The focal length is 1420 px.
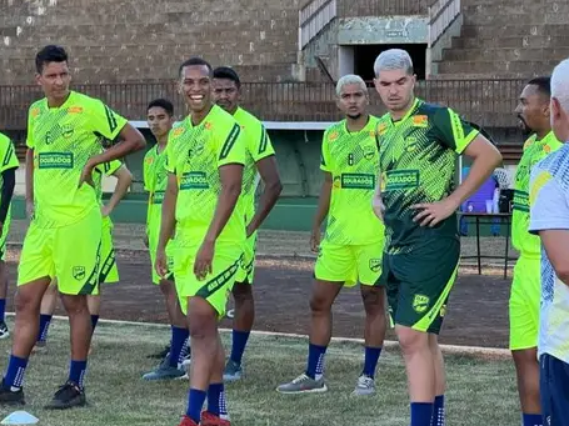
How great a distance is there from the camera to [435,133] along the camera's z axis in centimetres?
761

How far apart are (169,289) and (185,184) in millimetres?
2959

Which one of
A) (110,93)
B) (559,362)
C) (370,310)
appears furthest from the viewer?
(110,93)

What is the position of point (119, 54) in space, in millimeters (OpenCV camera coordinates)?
(-3955, -3805, 33938)

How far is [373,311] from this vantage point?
998 centimetres

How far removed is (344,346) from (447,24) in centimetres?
2051

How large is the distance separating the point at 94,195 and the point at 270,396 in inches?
71.4

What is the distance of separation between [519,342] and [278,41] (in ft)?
83.9

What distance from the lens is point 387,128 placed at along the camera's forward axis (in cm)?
782

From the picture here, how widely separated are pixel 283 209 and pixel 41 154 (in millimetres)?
16634

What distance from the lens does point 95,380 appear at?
10157 millimetres

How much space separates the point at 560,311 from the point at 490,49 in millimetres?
26362

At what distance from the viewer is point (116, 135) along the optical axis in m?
9.43

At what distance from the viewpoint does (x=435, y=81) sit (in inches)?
1127

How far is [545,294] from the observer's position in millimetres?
5042

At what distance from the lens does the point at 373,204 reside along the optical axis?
27.6 feet

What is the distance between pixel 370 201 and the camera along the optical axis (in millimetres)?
10182

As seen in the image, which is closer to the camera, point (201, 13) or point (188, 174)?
point (188, 174)

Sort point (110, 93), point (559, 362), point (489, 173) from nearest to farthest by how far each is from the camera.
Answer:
point (559, 362), point (489, 173), point (110, 93)

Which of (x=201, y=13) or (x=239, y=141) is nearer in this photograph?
(x=239, y=141)

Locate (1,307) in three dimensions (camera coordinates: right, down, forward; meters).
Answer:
(-2.53, 0.85, 12.65)

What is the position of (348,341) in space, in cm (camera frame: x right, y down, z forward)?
(55, 110, 1212)
